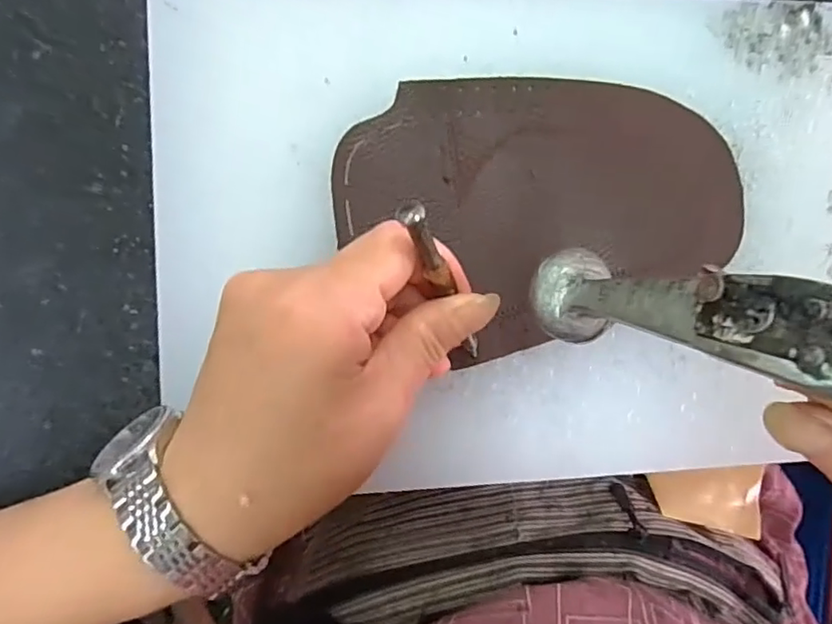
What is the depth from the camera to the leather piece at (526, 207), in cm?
23.4
